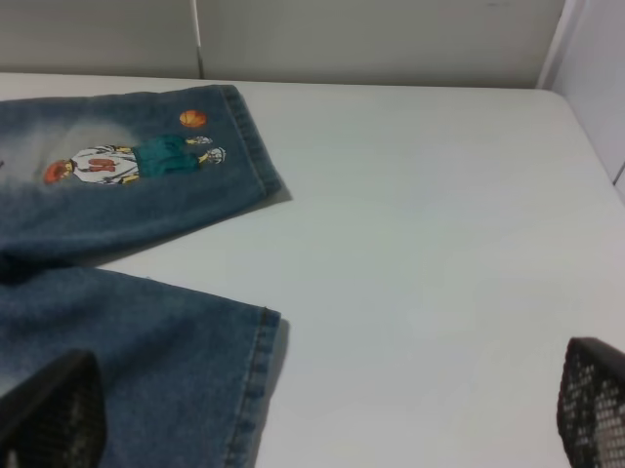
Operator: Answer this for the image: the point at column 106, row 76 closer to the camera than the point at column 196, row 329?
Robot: No
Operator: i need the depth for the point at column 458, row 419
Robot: 16 in
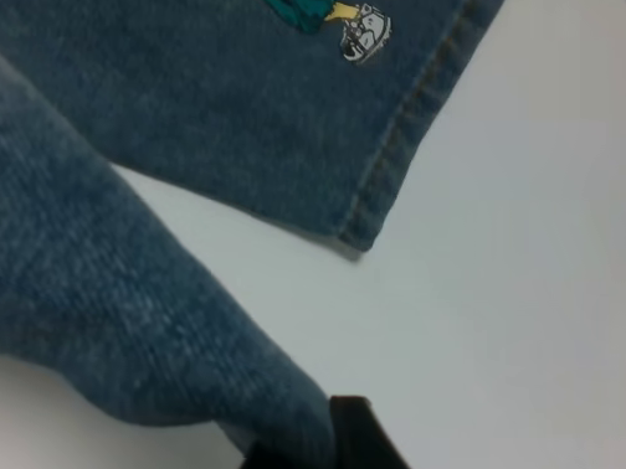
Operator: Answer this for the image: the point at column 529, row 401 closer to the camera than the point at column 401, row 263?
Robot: No
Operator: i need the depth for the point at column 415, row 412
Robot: 15 in
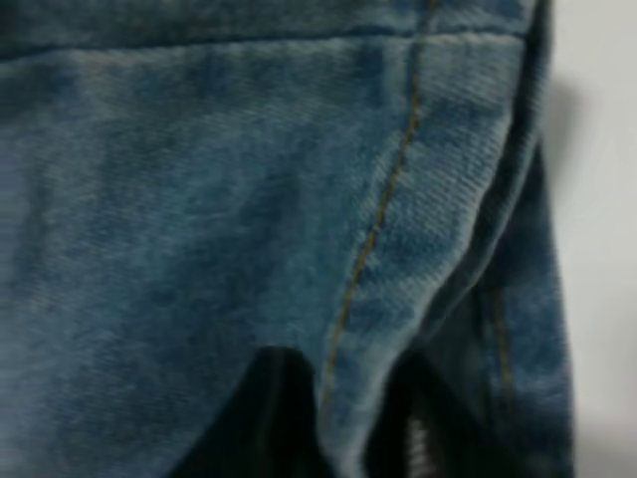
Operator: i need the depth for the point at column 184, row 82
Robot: 4 in
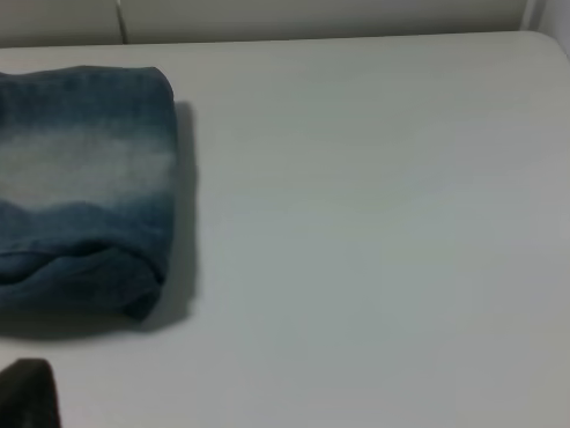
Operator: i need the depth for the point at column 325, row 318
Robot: 18 in
